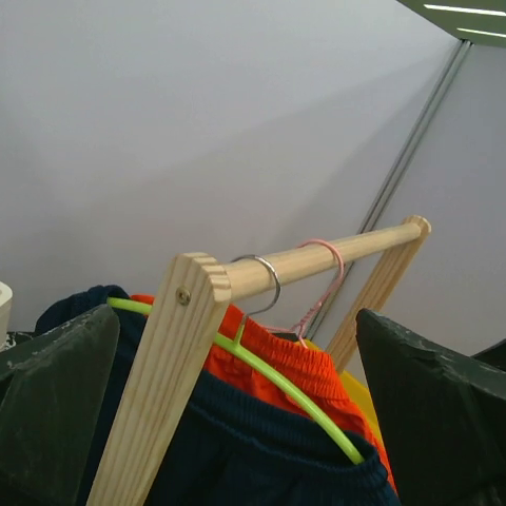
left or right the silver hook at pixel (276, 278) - Right.
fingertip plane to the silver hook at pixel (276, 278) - 4.1 inches.
